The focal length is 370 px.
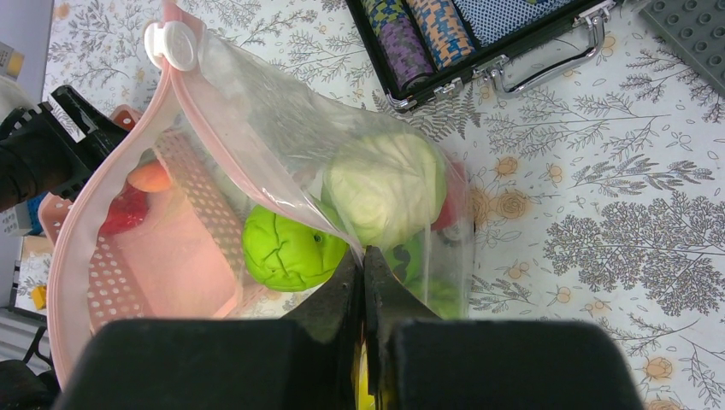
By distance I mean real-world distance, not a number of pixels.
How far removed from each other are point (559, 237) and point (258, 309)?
1.149 feet

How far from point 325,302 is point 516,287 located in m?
0.320

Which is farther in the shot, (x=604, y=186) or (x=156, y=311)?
(x=156, y=311)

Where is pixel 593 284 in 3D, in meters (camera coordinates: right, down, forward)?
(0.211, 0.070, 0.340)

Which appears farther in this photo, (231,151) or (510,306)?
(510,306)

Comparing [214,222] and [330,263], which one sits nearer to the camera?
[330,263]

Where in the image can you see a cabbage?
[385, 188]

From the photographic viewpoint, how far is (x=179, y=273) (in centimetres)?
47.5

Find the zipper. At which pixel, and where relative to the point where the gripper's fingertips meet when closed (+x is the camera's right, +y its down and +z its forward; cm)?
(85, 205), offset (-11.3, -2.0, -0.1)

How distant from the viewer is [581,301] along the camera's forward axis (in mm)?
342

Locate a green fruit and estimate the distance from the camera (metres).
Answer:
(286, 252), 0.218 metres

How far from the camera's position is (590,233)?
34.4 centimetres

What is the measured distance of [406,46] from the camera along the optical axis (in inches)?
14.45

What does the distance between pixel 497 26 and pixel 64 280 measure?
0.386 m

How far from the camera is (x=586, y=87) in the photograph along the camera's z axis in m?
0.352

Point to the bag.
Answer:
[274, 120]

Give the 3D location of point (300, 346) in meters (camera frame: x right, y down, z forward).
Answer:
(-0.006, 0.013, 0.035)

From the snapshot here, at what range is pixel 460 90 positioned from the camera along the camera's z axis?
0.379 meters

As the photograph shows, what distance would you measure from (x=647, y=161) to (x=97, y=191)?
40.9 cm

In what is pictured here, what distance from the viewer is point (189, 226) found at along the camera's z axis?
0.477 m

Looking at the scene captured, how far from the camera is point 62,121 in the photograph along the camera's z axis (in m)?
0.371
